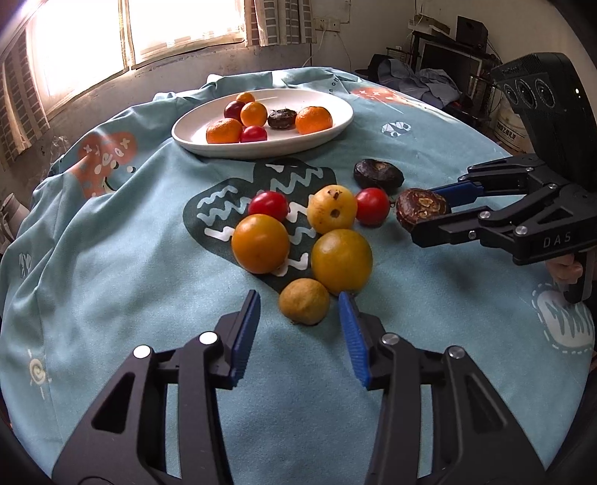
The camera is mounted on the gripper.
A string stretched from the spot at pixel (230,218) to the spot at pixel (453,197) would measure 7.1 inches.
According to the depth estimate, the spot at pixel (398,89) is 35.3 inches from the camera.
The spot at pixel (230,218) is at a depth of 7.2 inches.
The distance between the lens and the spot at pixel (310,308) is 4.7 inches.
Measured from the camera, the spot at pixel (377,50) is 41.7 inches away.
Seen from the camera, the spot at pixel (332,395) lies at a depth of 4.0 inches.
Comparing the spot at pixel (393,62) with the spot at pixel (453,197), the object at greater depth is the spot at pixel (393,62).
